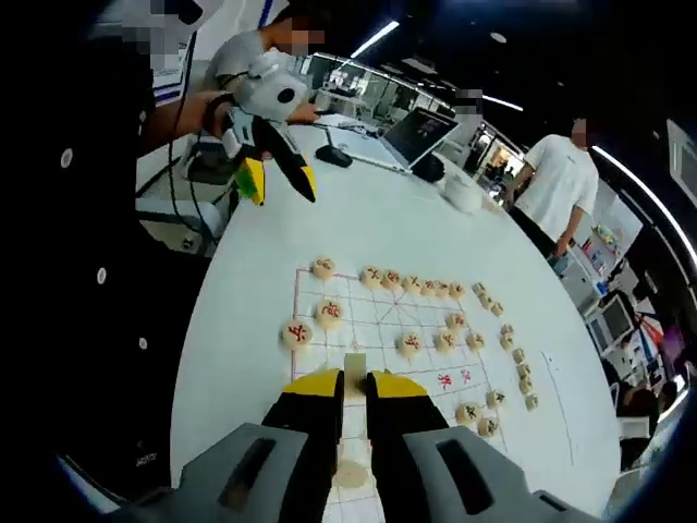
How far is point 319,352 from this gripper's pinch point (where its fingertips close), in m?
0.09

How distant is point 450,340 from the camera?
255 mm

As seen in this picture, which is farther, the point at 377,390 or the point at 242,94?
the point at 242,94

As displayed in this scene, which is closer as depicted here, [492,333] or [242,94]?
[242,94]

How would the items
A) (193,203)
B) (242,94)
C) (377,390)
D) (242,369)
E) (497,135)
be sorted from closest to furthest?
(377,390), (242,369), (242,94), (193,203), (497,135)

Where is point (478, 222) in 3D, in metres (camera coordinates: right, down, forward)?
(0.405, -0.132, 0.667)

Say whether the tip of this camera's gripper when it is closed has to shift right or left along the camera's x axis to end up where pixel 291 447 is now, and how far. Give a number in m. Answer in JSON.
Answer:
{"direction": "left", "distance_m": 0.028}

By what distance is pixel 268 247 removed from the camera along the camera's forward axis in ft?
0.89

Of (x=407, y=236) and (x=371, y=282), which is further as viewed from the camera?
(x=407, y=236)

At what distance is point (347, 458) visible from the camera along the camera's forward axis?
137mm

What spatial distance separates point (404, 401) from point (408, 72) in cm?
641.6

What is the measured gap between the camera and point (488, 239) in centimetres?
59.6

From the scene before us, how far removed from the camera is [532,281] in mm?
537

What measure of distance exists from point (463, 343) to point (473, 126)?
5.92 metres

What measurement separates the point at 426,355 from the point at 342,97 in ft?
17.62

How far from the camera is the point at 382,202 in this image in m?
0.48

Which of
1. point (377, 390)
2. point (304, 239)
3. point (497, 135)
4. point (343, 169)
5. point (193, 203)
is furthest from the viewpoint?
point (497, 135)

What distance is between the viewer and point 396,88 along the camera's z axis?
14.641 feet

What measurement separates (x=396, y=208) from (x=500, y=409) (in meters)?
0.42

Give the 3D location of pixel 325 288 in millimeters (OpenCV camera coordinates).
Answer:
(-34, 29, 260)

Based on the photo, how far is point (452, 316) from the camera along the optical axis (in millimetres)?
288

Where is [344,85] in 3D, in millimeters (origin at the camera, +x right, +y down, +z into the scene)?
(-248, -4438, 4493)

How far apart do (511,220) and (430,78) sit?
5486 mm

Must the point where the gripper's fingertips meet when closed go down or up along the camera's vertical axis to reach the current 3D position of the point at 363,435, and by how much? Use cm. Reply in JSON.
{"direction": "down", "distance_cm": 9.2}

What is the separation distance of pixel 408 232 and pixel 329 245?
178mm

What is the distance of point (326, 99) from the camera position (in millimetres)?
4146

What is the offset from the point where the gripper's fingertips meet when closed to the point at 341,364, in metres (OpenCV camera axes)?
(-0.024, 0.039, 0.073)
